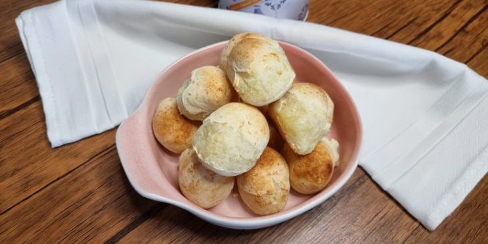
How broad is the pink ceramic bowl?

approx. 14 centimetres

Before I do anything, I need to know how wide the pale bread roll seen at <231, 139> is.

approx. 5 centimetres

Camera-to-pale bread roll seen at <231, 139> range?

approx. 40 centimetres

